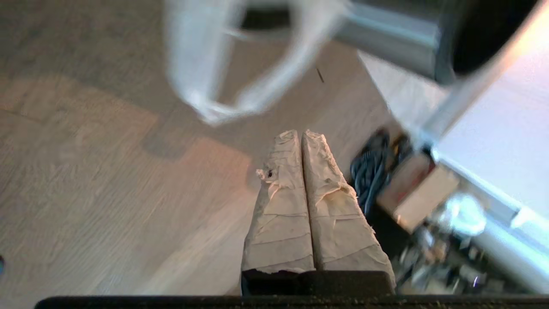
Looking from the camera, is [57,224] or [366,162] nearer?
[57,224]

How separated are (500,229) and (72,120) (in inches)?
68.38

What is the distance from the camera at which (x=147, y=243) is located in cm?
68.9

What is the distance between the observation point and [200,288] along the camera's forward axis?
99.2 centimetres

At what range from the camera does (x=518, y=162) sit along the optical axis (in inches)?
36.37

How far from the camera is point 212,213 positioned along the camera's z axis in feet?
2.496

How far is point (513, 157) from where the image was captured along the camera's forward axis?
0.936 metres

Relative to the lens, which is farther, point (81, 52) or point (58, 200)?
point (58, 200)

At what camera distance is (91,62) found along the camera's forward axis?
1.303 ft

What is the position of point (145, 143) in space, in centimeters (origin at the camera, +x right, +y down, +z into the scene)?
(-24.7, -2.2, 52.3)

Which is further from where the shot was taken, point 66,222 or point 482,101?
point 482,101

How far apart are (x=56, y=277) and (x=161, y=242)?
0.219 metres

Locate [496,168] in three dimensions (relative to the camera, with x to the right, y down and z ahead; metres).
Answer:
(0.777, 0.047, 0.960)

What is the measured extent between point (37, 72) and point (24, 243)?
13.16 inches

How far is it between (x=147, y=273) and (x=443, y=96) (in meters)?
1.241

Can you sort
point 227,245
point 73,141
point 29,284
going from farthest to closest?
point 227,245, point 29,284, point 73,141

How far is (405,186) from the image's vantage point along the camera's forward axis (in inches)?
51.24

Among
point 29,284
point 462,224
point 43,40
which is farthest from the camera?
point 462,224

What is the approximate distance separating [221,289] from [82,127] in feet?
2.843

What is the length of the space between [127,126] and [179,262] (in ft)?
1.628

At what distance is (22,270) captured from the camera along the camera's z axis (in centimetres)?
53.3

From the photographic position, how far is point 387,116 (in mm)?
991

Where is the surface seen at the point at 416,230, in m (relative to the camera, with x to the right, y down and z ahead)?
(0.636, 0.337, 1.236)
